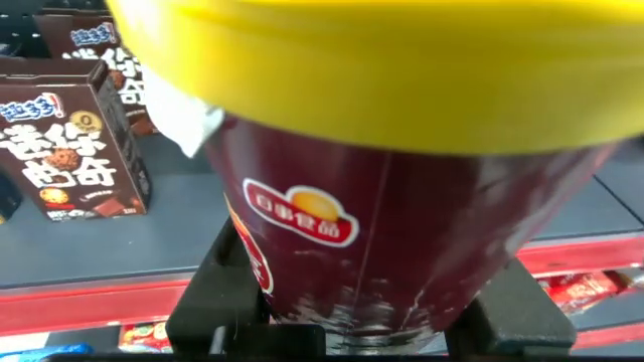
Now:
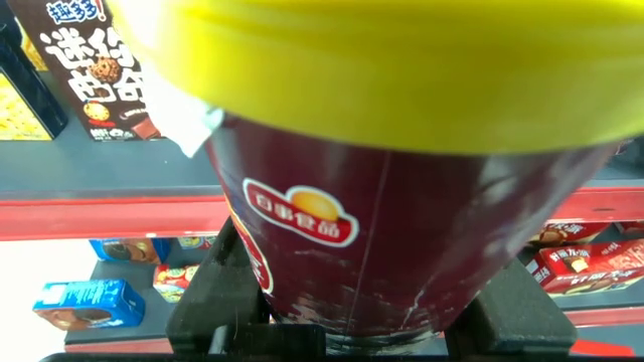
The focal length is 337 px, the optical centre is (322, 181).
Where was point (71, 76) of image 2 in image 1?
[26, 166]
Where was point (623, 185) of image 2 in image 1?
[572, 241]
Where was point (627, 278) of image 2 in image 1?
[584, 304]
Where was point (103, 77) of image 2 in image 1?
[61, 166]
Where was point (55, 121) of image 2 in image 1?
[8, 201]
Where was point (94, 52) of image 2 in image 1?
[51, 145]
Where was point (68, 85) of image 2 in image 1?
[23, 174]
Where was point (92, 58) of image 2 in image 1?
[48, 150]
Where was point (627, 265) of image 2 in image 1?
[583, 294]
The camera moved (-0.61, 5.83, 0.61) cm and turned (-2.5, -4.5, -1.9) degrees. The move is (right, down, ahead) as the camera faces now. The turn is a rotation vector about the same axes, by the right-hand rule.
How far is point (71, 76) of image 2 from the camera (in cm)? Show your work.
Same point in image 1: (26, 166)
Lens distortion: small
Corrected for the turn = (26, 166) rotated by (2.5, 4.5, 1.9) degrees = (70, 144)
Shift in y = 144 - 76 = 68 px
Pixels from centre = 144 - 181 = -37 px
Depth = (focal length · move down - pixels from centre · move ahead) / shift = (337 · 5.83 - (-37) · 0.61) / 68 = (1964.71 - (-22.57)) / 68 = 1987.28 / 68 = 29.2 cm
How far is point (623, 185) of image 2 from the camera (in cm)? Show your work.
Same point in image 1: (572, 241)
Lens distortion: small
Corrected for the turn = (572, 241) rotated by (2.5, 4.5, 1.9) degrees = (611, 238)
Shift in y = 238 - 185 = 53 px
Pixels from centre = 238 - 181 = 57 px
Depth = (focal length · move down - pixels from centre · move ahead) / shift = (337 · 5.83 - 57 · 0.61) / 53 = (1964.71 - 34.77) / 53 = 1929.94 / 53 = 36.4 cm
